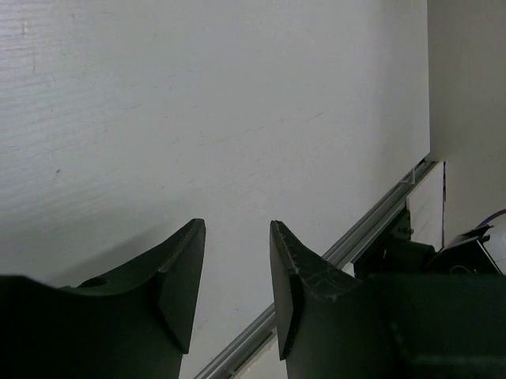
In this wrist-cam shot, is the point seen at (x=371, y=228) on the left or the right side of the fingers?

right

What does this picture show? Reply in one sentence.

A dark two-fingered gripper is held over a plain, pale surface with a metal-looking strip along its edge and some dark objects off to the right.

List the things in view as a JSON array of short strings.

["two dark gripper fingers", "plain pale grey surface", "metal-looking strip along the surface's edge", "dark objects at the right"]

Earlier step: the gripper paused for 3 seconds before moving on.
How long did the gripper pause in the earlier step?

It paused for 3 seconds.

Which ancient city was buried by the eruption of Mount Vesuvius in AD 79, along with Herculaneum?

Pompeii

